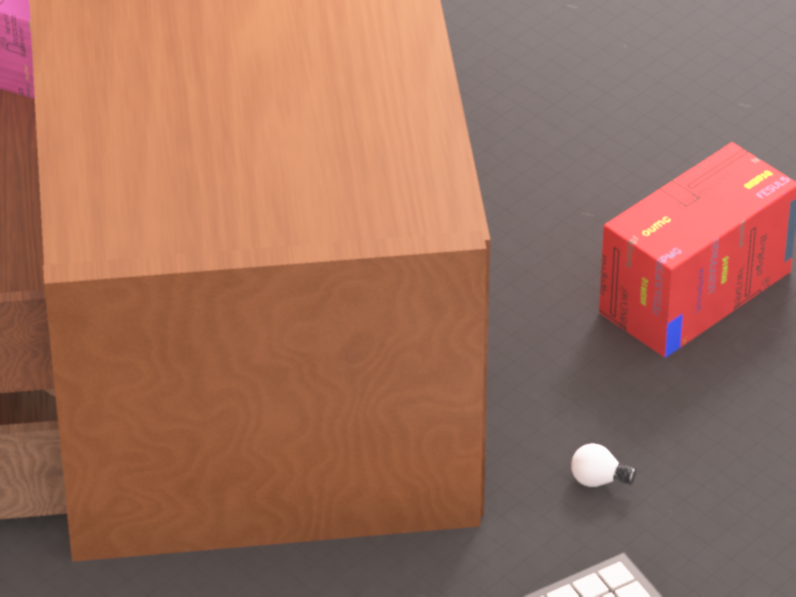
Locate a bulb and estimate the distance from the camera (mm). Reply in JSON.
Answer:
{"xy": [599, 467], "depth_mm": 2111}

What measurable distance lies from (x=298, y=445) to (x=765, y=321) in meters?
0.385

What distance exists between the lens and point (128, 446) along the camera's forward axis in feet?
6.622

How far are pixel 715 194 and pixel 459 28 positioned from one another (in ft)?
1.130

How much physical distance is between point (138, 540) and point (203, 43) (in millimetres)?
319

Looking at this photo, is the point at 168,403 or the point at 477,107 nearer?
the point at 168,403

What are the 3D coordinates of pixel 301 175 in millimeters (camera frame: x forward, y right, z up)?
(1994, -58, 75)

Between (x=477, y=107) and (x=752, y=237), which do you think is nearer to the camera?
(x=752, y=237)

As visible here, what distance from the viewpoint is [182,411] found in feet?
6.575

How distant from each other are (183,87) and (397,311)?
0.701ft

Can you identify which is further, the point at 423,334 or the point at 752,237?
the point at 752,237

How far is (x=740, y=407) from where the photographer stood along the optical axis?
7.164 ft

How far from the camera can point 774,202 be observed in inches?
87.28

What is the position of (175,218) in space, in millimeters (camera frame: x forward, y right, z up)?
(1965, -133, 48)

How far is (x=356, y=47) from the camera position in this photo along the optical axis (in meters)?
2.088

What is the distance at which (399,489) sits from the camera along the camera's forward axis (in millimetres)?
2072

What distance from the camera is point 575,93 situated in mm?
2431

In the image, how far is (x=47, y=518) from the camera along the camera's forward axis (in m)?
2.109
